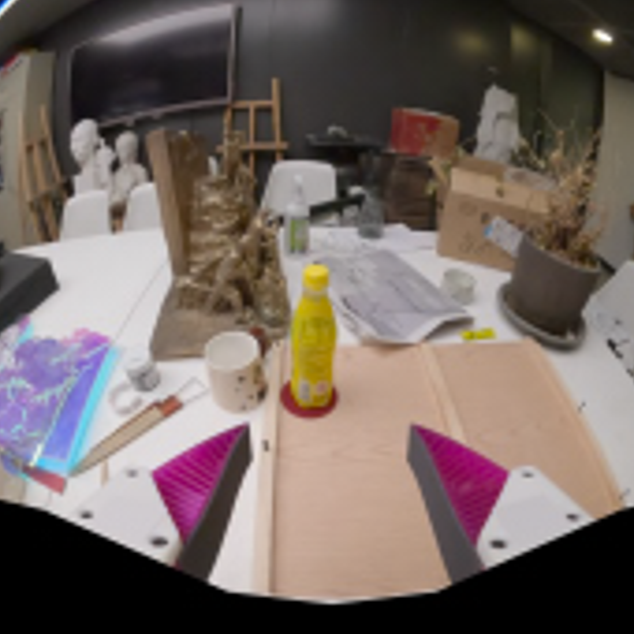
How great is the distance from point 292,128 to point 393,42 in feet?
3.556

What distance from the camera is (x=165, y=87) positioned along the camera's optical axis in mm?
1731

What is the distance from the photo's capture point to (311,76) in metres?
1.907

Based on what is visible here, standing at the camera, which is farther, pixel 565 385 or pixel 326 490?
pixel 565 385

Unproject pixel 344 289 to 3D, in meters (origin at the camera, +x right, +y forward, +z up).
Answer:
(0.065, 0.759, 0.065)

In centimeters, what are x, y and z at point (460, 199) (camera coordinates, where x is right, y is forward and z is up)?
(41.3, 83.6, 34.0)

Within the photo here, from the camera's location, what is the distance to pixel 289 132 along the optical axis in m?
2.144

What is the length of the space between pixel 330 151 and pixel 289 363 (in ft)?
6.873

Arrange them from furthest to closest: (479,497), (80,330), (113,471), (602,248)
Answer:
(602,248), (80,330), (113,471), (479,497)

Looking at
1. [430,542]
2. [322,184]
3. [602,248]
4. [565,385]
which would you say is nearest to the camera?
[430,542]

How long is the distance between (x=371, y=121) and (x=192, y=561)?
262.0 cm

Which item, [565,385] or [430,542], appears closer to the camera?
[430,542]

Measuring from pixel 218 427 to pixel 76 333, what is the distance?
40.2cm

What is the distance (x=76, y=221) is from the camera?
56.93 inches

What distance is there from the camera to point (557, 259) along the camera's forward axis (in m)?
0.525

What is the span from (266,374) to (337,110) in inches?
88.46

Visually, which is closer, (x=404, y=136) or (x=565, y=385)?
(x=565, y=385)

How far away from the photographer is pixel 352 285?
77.9 centimetres

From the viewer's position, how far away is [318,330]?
0.403 metres

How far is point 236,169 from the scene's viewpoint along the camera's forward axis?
703 millimetres

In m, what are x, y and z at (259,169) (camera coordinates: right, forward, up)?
(-0.454, 2.299, 1.125)

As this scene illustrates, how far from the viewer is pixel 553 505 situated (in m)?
0.069

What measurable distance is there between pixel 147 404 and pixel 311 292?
34.1 centimetres
